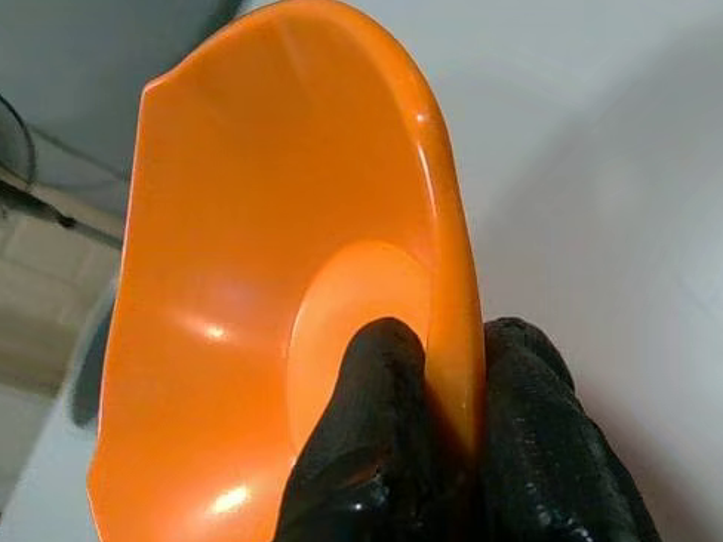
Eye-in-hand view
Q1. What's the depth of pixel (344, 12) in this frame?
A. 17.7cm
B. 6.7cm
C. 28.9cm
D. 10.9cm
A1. D

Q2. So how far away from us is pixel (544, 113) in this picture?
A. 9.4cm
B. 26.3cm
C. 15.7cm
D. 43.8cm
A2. B

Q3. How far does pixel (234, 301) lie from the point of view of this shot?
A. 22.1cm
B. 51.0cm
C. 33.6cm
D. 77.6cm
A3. A

